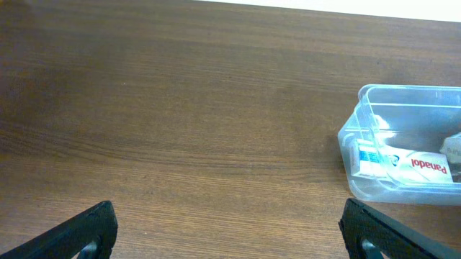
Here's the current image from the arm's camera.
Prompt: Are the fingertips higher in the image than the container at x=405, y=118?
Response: No.

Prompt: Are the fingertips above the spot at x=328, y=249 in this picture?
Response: Yes.

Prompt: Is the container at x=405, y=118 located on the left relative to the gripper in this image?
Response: no

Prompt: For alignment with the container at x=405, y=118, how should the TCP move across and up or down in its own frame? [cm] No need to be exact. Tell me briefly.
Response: Move 26 centimeters to the right and 7 centimeters down.

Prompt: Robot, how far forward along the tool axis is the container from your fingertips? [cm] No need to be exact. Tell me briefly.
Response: Around 25 centimeters to go.

